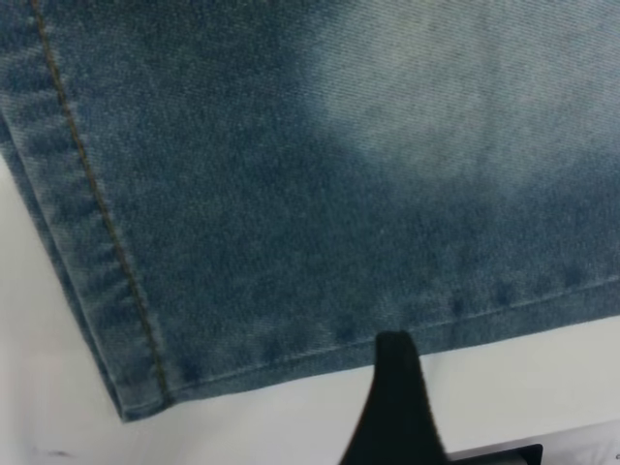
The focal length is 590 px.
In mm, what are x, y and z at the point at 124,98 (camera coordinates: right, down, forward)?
(-52, -38, 162)

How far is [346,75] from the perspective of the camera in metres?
0.171

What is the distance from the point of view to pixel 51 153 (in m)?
0.160

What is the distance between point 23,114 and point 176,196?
0.144 ft

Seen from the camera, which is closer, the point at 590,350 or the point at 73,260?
the point at 73,260

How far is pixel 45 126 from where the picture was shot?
15.8 centimetres

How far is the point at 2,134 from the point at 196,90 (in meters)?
0.052

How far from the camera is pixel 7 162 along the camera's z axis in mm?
160

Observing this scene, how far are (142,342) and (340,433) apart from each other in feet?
0.262

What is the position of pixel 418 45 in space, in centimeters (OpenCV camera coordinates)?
(3.0, -5.6, 17.3)

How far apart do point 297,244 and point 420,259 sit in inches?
1.61

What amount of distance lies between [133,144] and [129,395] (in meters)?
0.079

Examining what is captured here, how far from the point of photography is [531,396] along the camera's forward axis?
0.230m

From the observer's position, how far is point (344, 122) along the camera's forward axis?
0.574ft

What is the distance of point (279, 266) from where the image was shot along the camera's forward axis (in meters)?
0.184

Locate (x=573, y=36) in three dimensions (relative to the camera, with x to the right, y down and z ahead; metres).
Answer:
(0.077, -0.061, 0.180)

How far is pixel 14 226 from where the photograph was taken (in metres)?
0.176

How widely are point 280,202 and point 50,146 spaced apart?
6.4cm

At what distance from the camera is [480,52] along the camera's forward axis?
0.177 m
